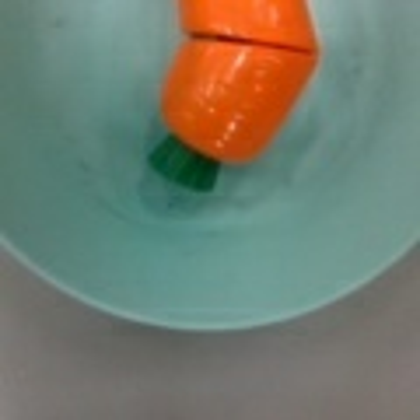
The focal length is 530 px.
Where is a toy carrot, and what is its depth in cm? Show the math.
Location: (229, 92)
Edges: (168, 80), (292, 104)
Span in pixels = √((292 - 168)² + (104 - 80)²) = 126 px
True span ≈ 3.3 cm
Distance = focal length · true span / span in pixels = 530 · 3.3 / 126 = 13.9 cm
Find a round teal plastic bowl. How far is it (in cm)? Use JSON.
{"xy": [334, 201], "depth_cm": 15.8}
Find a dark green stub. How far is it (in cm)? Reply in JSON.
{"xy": [180, 166], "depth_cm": 14.7}
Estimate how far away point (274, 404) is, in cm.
19.9
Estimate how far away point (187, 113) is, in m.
0.139
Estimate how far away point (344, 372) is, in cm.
19.5
